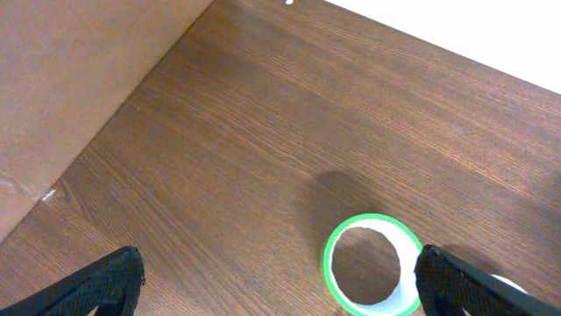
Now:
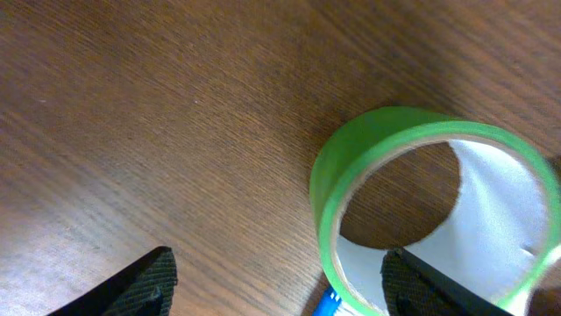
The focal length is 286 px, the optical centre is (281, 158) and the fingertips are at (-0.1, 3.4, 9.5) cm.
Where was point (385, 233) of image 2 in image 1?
[365, 293]
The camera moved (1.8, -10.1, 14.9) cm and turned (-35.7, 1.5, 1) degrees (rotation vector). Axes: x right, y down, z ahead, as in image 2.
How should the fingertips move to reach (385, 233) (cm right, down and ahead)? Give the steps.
Same point in image 1: (365, 293)
Lens distortion: small
With the camera's turn undone = (365, 293) rotated by (35.7, -1.5, -1) degrees = (351, 104)
Parallax in y = 104 − 233 = -129 px
Pixels from centre = 104 − 158 = -54 px
Depth = (focal length × move down − pixels from centre × move ahead) ÷ parallax = (286 × (-10.1) − (-54) × 14.9) ÷ (-129) = (-2888.6 − (-804.6)) ÷ (-129) = -2084 ÷ (-129) = 16.2 cm
Right of the camera = (x − centre x) × depth ÷ focal length = (385 − 281) × 16.2 ÷ 286 = 5.9 cm
Down from the camera = (y − centre y) × depth ÷ focal length = (233 − 158) × 16.2 ÷ 286 = 4.2 cm
Offset = (right, down, depth) − fingertips = (5.9, 4.2, 16.2) − (-0.1, 3.4, 9.5) = (6.0, 0.8, 6.7) cm
Would closing now pinch that exact spot? no
